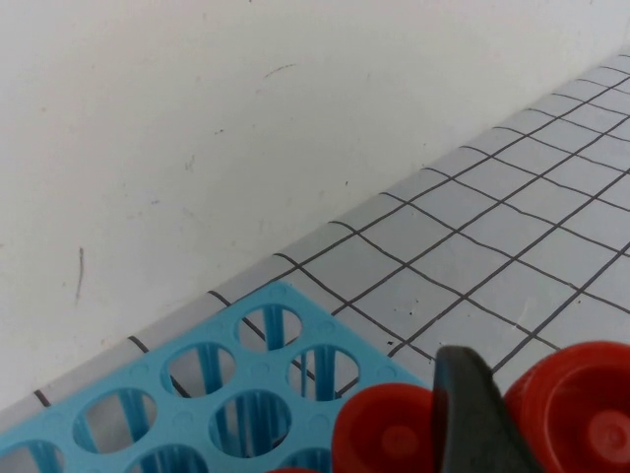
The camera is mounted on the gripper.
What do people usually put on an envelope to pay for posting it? A postage stamp
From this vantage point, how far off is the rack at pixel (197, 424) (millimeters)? 186 millimetres
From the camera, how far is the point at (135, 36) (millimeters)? 252 millimetres
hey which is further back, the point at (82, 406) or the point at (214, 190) The point at (214, 190)
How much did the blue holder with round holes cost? Can't tell from the photo.
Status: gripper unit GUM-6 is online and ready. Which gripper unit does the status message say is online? GUM-6
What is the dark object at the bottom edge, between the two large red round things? A gripper finger
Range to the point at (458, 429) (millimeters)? 82 millimetres
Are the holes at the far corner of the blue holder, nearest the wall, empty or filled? Empty
